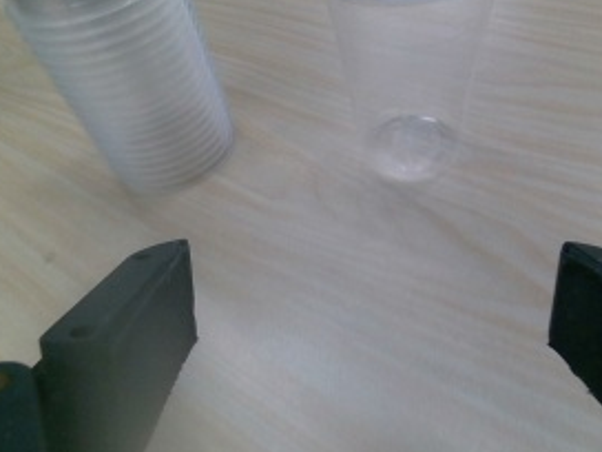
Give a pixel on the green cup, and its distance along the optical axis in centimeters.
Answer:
not found
